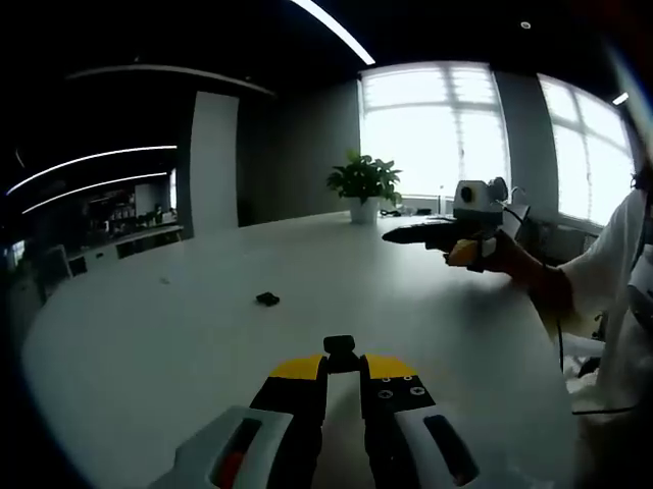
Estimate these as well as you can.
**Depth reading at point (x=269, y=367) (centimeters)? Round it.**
Its depth is about 15cm.

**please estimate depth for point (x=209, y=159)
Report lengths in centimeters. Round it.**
Somewhere near 230cm.

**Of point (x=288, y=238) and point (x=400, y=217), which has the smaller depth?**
Point (x=288, y=238) sits closer.

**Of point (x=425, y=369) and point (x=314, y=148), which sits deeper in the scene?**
Point (x=314, y=148) is more distant.

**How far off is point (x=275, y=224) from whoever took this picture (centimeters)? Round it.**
105cm or so.

